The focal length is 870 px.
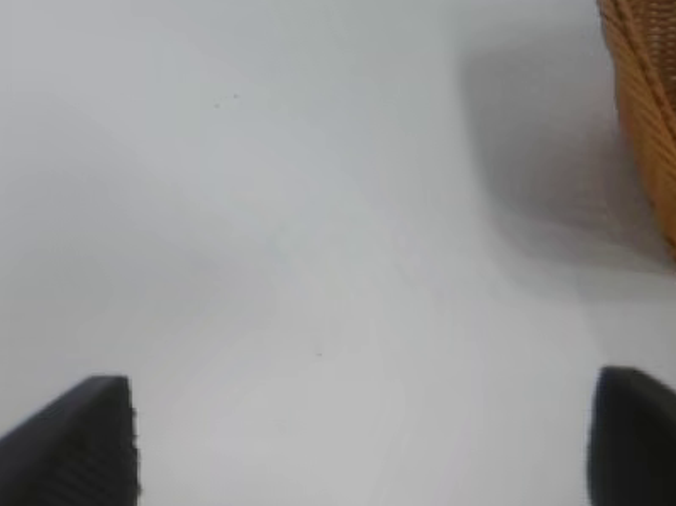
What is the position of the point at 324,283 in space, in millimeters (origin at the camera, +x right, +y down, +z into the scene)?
(-7, 16, 455)

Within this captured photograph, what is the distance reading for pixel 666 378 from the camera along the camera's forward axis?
0.419 meters

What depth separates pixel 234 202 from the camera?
0.491 m

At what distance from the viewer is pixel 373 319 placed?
0.441 metres

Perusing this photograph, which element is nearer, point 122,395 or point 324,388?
point 122,395

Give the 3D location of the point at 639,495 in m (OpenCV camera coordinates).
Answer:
(0.037, 0.029, 0.106)

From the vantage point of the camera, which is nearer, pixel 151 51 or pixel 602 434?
pixel 602 434

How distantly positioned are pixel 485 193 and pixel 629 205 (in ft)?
0.266

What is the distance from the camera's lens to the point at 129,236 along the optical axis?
18.74 inches

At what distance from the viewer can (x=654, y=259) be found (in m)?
0.464

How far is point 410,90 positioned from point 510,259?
145mm

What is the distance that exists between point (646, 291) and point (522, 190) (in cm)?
9.1

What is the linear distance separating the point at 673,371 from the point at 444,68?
0.808 ft

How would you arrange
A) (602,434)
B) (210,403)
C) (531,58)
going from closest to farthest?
(602,434) < (210,403) < (531,58)

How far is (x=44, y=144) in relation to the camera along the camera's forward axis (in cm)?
52.0

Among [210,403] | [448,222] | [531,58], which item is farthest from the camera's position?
[531,58]

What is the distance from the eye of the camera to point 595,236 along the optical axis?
475 millimetres

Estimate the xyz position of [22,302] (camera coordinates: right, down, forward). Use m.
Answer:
(-0.158, 0.025, 0.448)

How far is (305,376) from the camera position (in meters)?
0.420

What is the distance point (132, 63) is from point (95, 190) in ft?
0.365

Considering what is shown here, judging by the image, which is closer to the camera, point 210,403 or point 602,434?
point 602,434

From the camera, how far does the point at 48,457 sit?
0.095 meters

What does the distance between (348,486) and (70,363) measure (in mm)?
147
